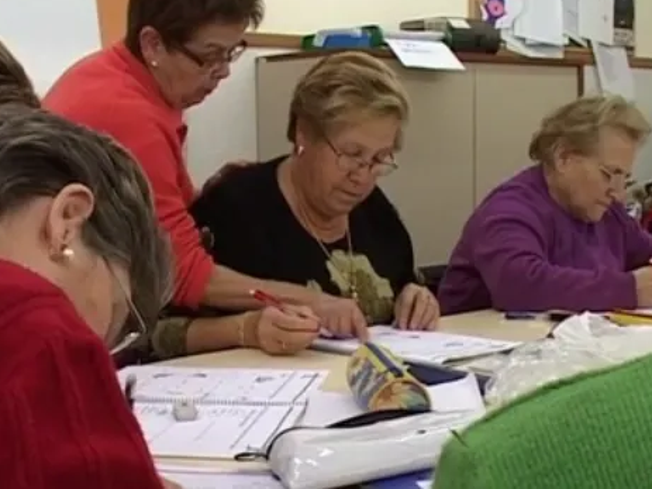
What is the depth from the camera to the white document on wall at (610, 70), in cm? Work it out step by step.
Opposite edges: (591, 40), (633, 99)
Actual size across the line of sight ≈ 26.7 cm
Apparent size = sqrt((633 - 591)^2 + (99 - 40)^2) = 72 px
Focal length ≈ 1160 px
Distance from the camera = focal length * actual size / apparent size = 1160 * 26.7 / 72 = 430.2 cm
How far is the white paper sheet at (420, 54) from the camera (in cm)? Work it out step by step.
Opposite edges: (385, 39), (464, 69)
Actual size across the line of sight ≈ 23.7 cm
Apparent size = sqrt((464 - 385)^2 + (69 - 39)^2) = 85 px
Distance from the camera = focal length * actual size / apparent size = 1160 * 23.7 / 85 = 323.4 cm
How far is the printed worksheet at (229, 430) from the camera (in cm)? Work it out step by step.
Opposite edges: (134, 409), (302, 414)
Actual size across the line of sight ≈ 20.6 cm
Apparent size = sqrt((302 - 134)^2 + (414 - 409)^2) = 168 px
Distance from the camera = focal length * actual size / apparent size = 1160 * 20.6 / 168 = 142.2 cm
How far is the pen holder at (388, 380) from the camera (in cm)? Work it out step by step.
Opposite edges: (363, 342), (427, 410)
Actual size across the line of sight ≈ 11.9 cm
Apparent size = sqrt((427 - 363)^2 + (410 - 342)^2) = 93 px
Distance from the camera = focal length * actual size / apparent size = 1160 * 11.9 / 93 = 148.4 cm
